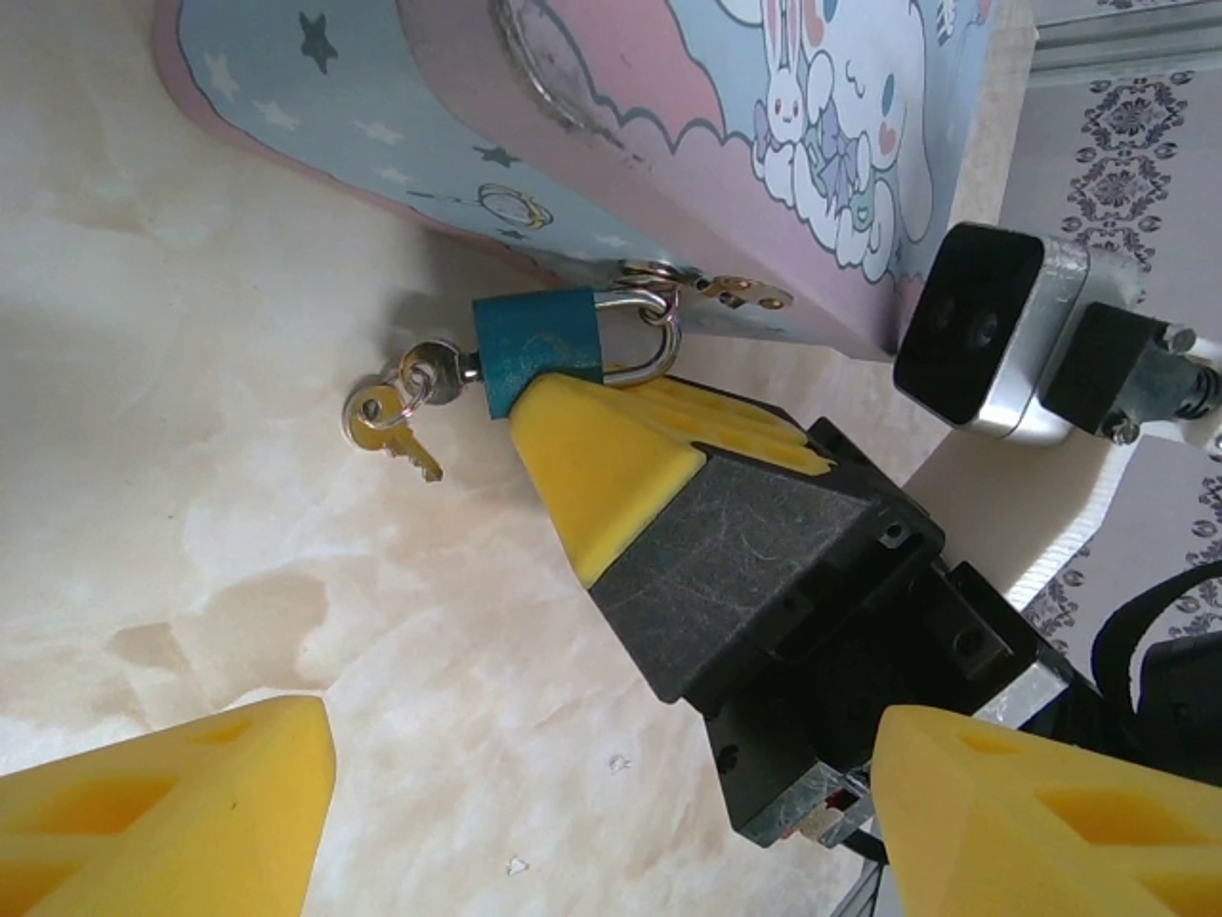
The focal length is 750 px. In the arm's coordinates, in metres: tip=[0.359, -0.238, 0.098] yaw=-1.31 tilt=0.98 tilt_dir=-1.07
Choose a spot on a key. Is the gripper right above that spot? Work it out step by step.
Key: at (375, 411)
Where the gripper would land: (243, 581)
Offset right in the image ≈ 0.030 m
Offset up in the image ≈ 0.028 m
Image right, in the arm's axes = (cos(yaw), sin(yaw)) = (cos(-1.31), sin(-1.31)) = (0.258, -0.966)
Image up, in the arm's axes = (-sin(yaw), cos(yaw)) = (0.966, 0.258)
Move = offset right * image right + offset up * image up = 0.030 * (0.258, -0.966) + 0.028 * (0.966, 0.258) = (0.035, -0.022) m
New position = tip + move = (0.359, -0.238) + (0.035, -0.022) = (0.394, -0.260) m
Length of the move = sqrt(0.035^2 + (-0.022)^2) = 0.041 m
Lined up (within 0.02 m)? 0.041 >= 0.02, so no
